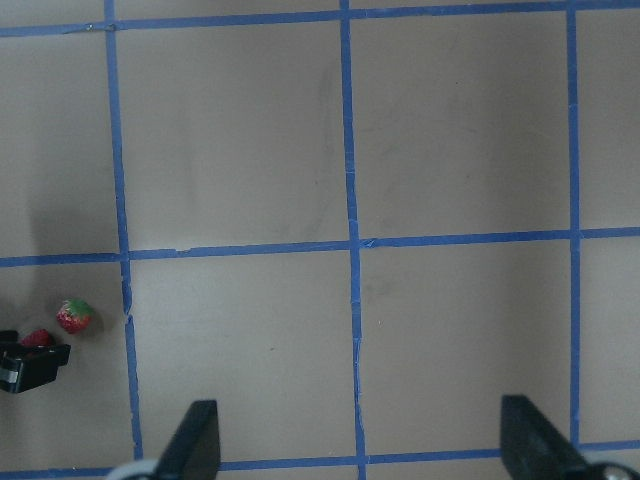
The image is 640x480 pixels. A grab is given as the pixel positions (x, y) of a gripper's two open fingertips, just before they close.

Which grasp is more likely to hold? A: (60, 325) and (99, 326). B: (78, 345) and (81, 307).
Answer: A

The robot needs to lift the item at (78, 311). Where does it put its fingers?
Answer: [[74, 292], [85, 334]]

